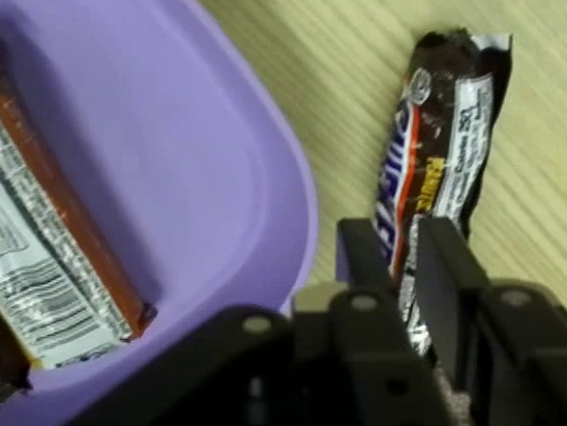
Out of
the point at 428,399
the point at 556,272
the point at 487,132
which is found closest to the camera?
the point at 428,399

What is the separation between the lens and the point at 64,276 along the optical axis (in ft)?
0.81

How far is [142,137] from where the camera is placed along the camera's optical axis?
0.862 feet

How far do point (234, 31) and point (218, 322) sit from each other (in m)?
0.15

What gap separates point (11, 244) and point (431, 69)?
147 millimetres

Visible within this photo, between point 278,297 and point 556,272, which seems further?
point 556,272

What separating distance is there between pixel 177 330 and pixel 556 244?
0.15 meters

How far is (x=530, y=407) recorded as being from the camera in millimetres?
106

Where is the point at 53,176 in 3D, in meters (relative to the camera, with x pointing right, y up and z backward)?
(-0.075, 0.012, -0.242)

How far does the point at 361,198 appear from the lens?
0.28 metres

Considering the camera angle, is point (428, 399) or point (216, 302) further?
point (216, 302)

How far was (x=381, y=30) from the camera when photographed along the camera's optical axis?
25.9 cm

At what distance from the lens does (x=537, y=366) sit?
0.339 feet

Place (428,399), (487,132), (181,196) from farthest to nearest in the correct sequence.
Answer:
(181,196), (487,132), (428,399)

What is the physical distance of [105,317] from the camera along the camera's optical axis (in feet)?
0.84

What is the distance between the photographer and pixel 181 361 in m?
0.11

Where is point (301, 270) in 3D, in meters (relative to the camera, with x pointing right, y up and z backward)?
(0.006, -0.019, -0.256)

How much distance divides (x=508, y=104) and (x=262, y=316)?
0.18 metres

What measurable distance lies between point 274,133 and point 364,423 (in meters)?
0.16

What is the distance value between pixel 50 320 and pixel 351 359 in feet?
0.57

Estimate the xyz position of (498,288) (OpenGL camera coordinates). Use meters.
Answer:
(0.037, -0.013, -0.131)

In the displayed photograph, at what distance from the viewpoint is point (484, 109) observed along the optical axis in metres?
0.24

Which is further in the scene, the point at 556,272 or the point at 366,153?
the point at 556,272
